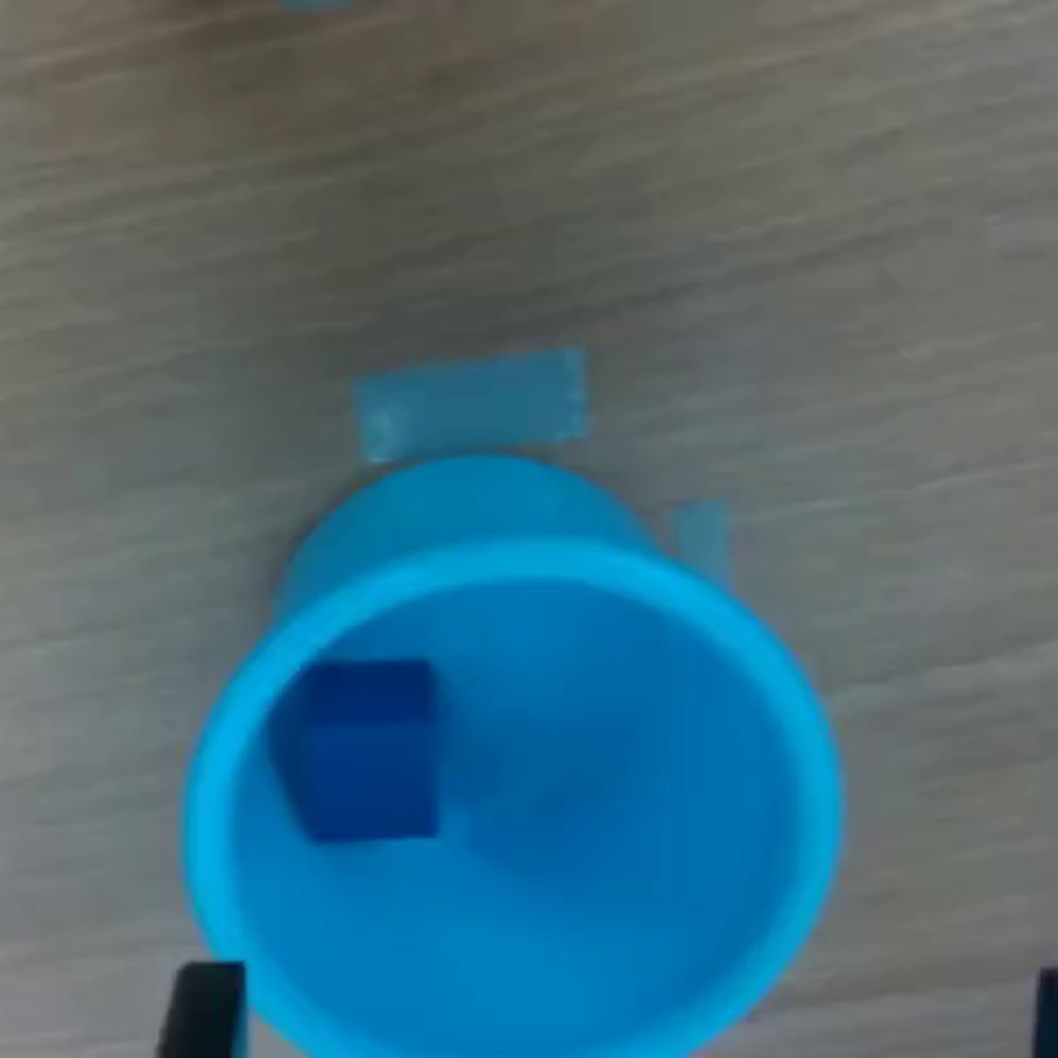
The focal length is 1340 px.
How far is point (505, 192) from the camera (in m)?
0.246
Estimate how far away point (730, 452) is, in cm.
26.3
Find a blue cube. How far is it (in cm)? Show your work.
Pixel: (355, 726)
Edges: (353, 664), (357, 840)
Size in the image = sqrt((357 - 353)^2 + (840 - 664)^2) = 176 px
Actual size ≈ 3.4 cm
Distance from the camera = focal length * actual size / size in the image = 1340 * 3.4 / 176 = 25.9 cm
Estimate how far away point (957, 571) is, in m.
0.271
